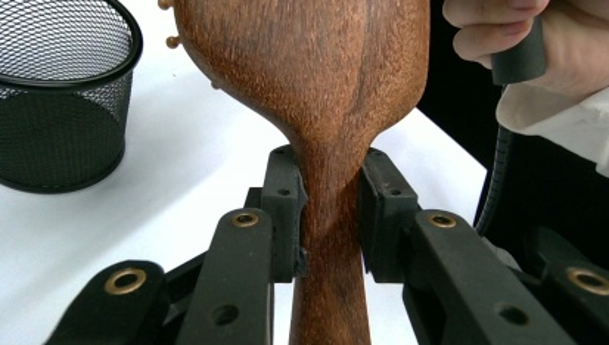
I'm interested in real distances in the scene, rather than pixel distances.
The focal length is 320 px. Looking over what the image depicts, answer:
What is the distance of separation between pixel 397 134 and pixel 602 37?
261 mm

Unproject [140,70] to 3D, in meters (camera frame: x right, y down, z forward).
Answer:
(-0.147, -0.092, 0.287)

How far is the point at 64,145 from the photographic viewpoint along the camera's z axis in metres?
0.17

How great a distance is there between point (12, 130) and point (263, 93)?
0.14 meters

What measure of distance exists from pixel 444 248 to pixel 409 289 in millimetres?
19

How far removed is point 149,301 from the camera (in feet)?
0.18

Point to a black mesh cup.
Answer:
(59, 90)

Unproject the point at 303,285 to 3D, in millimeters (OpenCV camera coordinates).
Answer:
(0, 32, 91)

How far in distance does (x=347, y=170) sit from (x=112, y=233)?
0.18 meters

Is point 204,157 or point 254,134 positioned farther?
point 254,134

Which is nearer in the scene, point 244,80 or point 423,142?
point 244,80

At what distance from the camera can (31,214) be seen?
18.9 centimetres

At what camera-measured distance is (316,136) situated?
0.09m

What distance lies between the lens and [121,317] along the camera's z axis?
0.05 metres

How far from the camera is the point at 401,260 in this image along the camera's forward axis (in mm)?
82

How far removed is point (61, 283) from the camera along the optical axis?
0.584 feet

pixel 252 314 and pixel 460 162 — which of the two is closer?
pixel 252 314

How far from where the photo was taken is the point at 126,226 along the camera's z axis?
0.21 m
